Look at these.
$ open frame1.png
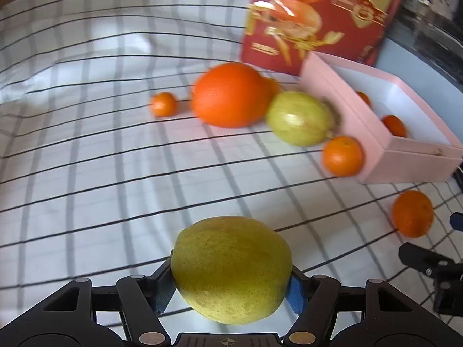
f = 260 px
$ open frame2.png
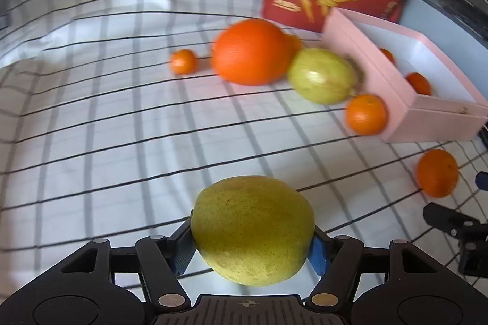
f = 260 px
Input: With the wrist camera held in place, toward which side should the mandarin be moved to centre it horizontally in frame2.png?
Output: left
